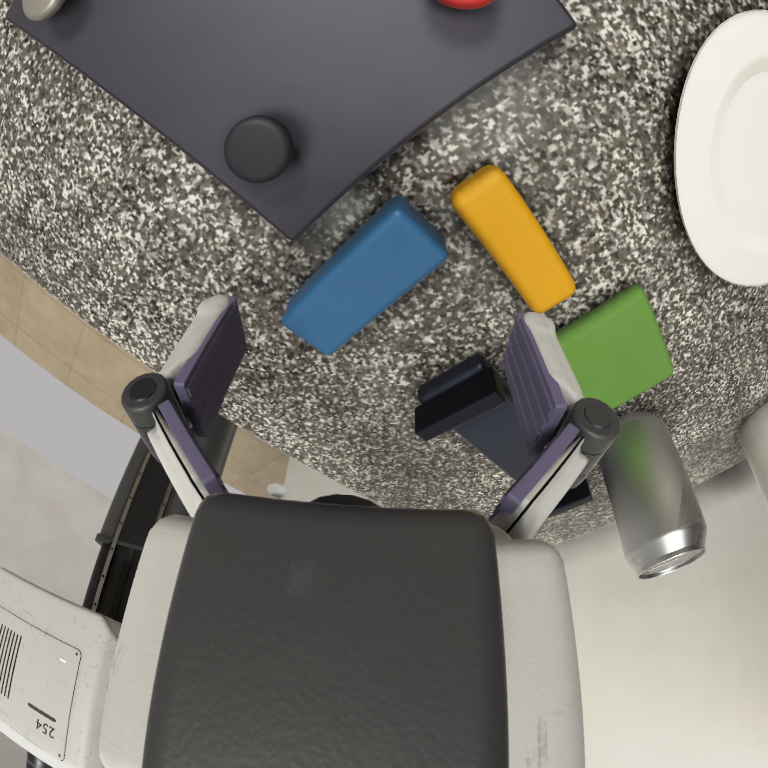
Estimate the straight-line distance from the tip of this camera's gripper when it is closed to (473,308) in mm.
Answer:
92

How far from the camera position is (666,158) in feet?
0.434

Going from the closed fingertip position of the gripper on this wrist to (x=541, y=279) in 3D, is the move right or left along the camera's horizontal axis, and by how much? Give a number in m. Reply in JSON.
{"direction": "right", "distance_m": 0.079}

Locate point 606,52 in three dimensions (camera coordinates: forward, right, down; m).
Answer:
(0.103, 0.095, -0.142)

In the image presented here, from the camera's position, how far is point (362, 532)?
35 millimetres

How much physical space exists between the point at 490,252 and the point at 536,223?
2.6 centimetres

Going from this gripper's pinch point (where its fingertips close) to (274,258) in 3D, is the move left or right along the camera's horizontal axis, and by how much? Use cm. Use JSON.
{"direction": "left", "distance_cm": 5.4}

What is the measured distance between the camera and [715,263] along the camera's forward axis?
0.158m

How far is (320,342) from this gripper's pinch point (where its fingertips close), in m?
0.070

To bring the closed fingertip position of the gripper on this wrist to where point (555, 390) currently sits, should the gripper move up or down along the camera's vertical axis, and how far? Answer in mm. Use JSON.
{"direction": "down", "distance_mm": 22}

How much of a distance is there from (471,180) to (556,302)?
76 millimetres

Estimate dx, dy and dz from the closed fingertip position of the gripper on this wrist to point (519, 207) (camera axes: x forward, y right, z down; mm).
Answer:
(13, 61, -56)

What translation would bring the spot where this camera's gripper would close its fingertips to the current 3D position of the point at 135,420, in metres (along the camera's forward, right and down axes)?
(-0.046, -0.063, 0.030)

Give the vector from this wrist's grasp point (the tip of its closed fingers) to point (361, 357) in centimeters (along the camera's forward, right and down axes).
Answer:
(10.2, -1.1, 0.4)

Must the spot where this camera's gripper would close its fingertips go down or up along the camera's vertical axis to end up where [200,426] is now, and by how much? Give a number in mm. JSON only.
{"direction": "down", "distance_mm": 33}

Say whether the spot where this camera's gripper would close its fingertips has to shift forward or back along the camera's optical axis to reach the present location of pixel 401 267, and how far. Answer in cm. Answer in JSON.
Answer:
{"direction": "forward", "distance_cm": 3.1}

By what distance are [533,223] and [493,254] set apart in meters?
0.024

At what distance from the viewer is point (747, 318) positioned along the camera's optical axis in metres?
0.190

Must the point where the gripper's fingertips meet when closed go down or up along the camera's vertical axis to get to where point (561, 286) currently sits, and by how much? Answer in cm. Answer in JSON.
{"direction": "up", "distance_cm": 2.8}

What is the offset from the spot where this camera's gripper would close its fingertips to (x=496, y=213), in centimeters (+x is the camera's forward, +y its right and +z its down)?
(1.5, 5.1, -5.3)
